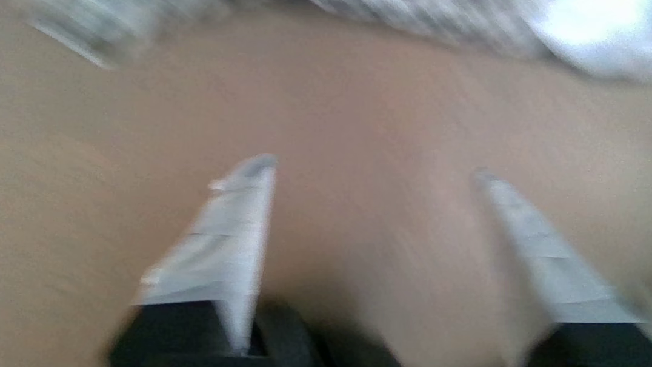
<question>How far do you reckon the surface at (86, 46) is from the surface at (82, 33)? Answer in a sentence.</question>
<answer>The surface at (86, 46) and the surface at (82, 33) are 0.010 m apart.</answer>
<question>what is distance of the surface at (17, 129) to the camera
Answer in a sentence.</question>
<answer>In camera coordinates, the surface at (17, 129) has a depth of 0.333 m.</answer>
<question>I want to know how far the surface at (97, 134) is from the camera. Answer in a sentence.</question>
<answer>The estimated depth of the surface at (97, 134) from the camera is 0.367 m.</answer>
<question>Tell me which of the surface at (166, 90) and the surface at (82, 33) sits nearer to the lens. Answer in a sentence.</question>
<answer>Out of the surface at (166, 90) and the surface at (82, 33), closest to the camera is the surface at (82, 33).</answer>
<question>Depth reading at the surface at (86, 46)? Answer in a sentence.</question>
<answer>The surface at (86, 46) appears at a camera distance of 0.331 m.</answer>
<question>Estimate the camera's range to the surface at (7, 176). Answer in a sentence.</question>
<answer>Measured from the camera, the surface at (7, 176) is 0.343 m away.</answer>
<question>How far is the surface at (53, 185) from me, looking through this camera? Answer in a sentence.</question>
<answer>Along the camera's viewing axis, the surface at (53, 185) is 0.365 m out.</answer>
<question>what is distance between the surface at (97, 134) and the surface at (7, 176)
Answer in a sentence.</question>
<answer>From the surface at (97, 134) to the surface at (7, 176) it is 0.077 m.</answer>
